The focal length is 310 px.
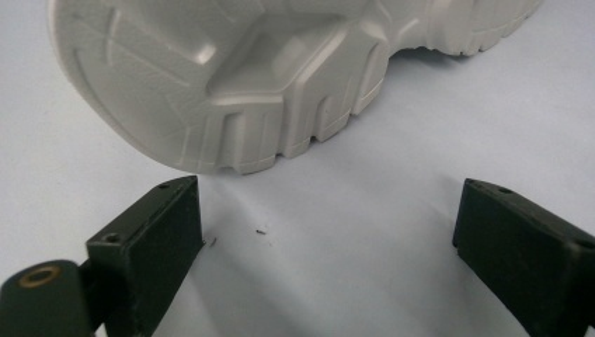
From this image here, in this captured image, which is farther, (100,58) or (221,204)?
(221,204)

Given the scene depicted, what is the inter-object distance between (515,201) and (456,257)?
37 millimetres

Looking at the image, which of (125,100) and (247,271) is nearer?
(125,100)

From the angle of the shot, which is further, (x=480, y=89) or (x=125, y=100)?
(x=480, y=89)

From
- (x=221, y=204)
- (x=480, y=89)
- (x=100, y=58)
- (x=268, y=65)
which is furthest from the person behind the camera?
(x=480, y=89)

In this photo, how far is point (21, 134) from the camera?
0.120m

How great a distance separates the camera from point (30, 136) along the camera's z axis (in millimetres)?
120

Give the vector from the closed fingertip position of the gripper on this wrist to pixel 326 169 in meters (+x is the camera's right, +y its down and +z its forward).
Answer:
(0.002, -0.006, 0.004)

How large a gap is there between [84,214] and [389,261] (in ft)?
0.342

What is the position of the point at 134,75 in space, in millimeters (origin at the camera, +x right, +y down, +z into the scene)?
(-37, -21, 68)

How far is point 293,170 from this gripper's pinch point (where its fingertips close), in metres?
0.012

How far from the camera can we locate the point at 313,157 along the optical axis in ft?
0.388

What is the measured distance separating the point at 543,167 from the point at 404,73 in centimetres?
6.5

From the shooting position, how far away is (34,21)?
15.2cm

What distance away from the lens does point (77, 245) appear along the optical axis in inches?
3.91

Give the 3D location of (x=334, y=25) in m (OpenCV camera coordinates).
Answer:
(0.011, -0.040, 0.086)

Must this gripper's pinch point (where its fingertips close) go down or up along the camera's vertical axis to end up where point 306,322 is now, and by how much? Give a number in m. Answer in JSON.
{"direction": "down", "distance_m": 0.040}

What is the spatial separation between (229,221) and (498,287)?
0.081 m

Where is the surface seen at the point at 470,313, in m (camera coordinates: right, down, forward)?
(0.053, 0.044, 0.092)

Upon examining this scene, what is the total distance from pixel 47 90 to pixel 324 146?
0.122m

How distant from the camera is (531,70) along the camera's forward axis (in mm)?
135

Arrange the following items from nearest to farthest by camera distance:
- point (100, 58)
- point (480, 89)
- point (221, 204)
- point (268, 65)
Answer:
point (100, 58)
point (268, 65)
point (221, 204)
point (480, 89)

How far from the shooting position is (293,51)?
8.7cm

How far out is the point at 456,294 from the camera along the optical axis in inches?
3.74

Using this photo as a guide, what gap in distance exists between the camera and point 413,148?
0.390ft

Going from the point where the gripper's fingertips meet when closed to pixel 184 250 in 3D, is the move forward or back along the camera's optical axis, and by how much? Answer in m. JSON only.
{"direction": "back", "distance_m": 0.034}
